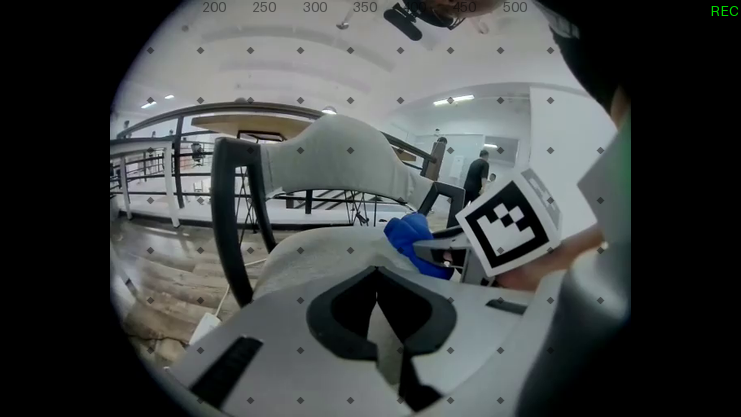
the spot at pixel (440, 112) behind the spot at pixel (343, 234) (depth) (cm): 252.9
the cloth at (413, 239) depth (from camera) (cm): 21.1
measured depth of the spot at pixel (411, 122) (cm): 370.6
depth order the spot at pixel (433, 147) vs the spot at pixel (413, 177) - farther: spot at pixel (433, 147)
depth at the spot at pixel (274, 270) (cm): 15.6
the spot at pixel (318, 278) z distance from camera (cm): 16.5
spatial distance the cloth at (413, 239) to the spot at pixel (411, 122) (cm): 480.6
